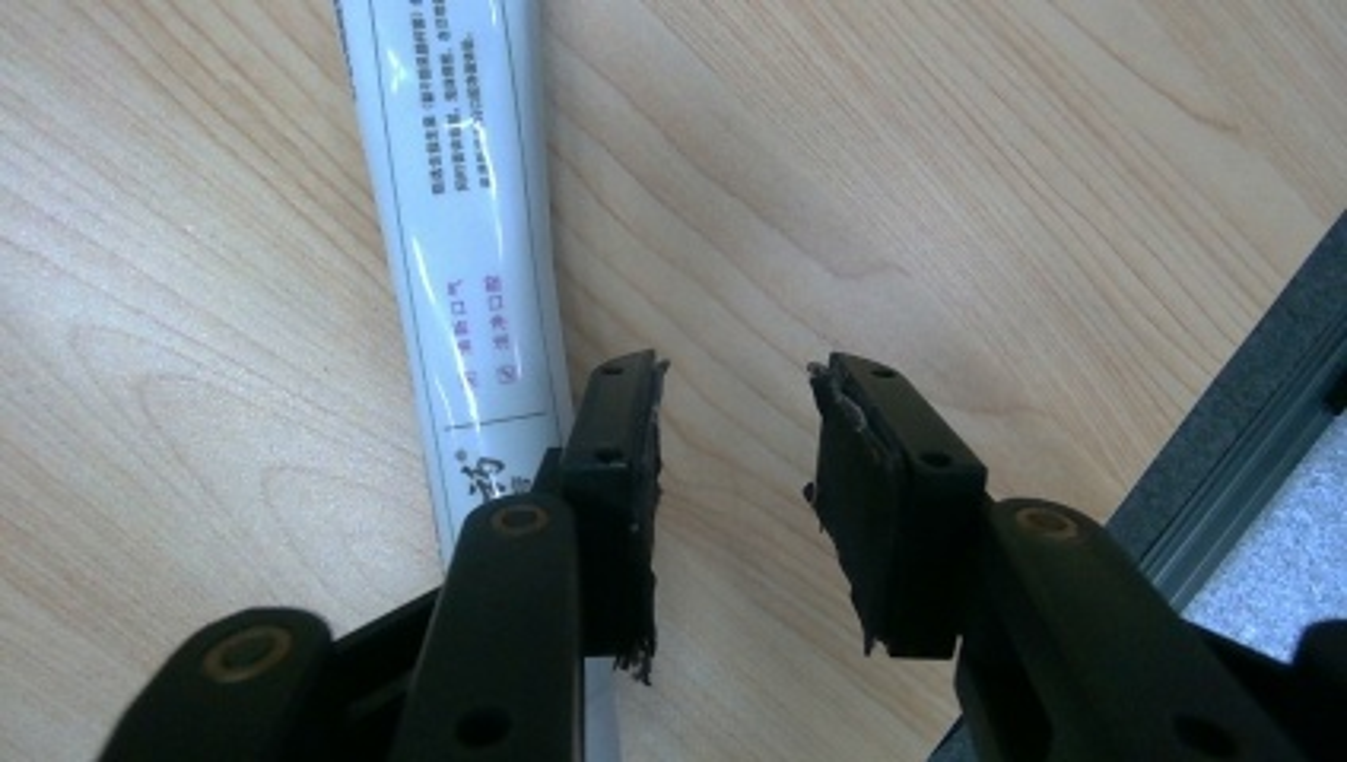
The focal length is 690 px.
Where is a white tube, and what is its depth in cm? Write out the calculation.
Position in the image: (443, 55)
Endpoints: (395, 281), (548, 252)
Size in pixels = √((548 - 395)² + (281 - 252)²) = 156 px
Physical size ≈ 2.9 cm
Distance from the camera = focal length × physical size / size in pixels = 690 × 2.9 / 156 = 12.8 cm
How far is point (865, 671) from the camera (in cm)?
17.3
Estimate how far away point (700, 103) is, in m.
0.16
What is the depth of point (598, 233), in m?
0.15
